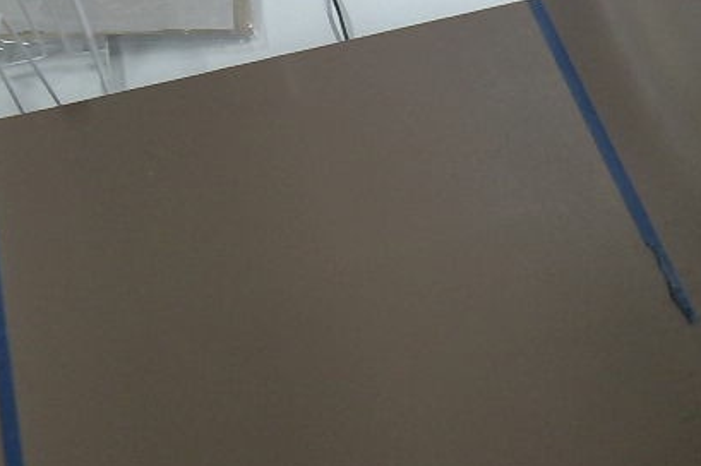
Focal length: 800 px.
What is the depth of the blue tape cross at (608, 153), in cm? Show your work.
Actual span ≈ 25.5 cm
Edge pixels: (532, 1), (693, 323)
Span in the image = √((693 − 532)² + (323 − 1)²) = 360 px
Distance = focal length × actual span / span in the image = 800 × 25.5 / 360 = 56.7 cm
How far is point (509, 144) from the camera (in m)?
0.538
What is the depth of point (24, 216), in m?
0.503
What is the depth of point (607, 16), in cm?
58.2
